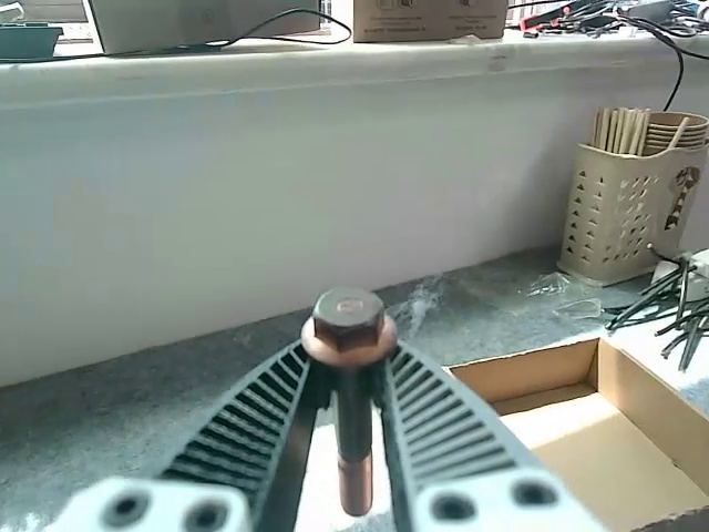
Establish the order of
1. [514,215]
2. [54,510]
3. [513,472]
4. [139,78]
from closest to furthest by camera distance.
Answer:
[513,472] < [54,510] < [139,78] < [514,215]

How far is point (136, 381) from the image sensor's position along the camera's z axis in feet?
1.498

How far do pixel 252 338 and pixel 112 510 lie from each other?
447mm

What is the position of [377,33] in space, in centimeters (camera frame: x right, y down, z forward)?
(2.3, -23.9, 51.7)

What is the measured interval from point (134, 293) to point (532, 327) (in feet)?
1.305

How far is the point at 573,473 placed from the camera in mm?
357

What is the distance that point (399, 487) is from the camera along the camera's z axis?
0.279 ft

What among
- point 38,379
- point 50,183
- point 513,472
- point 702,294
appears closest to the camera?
point 513,472

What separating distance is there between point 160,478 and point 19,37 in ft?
1.286

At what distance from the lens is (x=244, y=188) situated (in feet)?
1.566

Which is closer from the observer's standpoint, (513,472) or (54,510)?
(513,472)

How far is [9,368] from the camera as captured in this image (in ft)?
1.479

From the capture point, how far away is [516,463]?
0.271 feet

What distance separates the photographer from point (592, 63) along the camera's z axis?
0.576 meters

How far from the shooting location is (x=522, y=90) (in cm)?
56.8

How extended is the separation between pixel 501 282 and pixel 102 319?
1.441 ft

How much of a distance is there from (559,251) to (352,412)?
630mm

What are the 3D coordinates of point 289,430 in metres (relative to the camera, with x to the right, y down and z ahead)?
(-0.013, 0.033, 0.099)

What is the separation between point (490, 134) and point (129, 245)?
40.2 centimetres

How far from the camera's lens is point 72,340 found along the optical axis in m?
0.466

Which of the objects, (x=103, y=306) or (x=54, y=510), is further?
(x=103, y=306)

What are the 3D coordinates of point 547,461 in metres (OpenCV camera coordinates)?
(0.142, 0.144, 0.368)
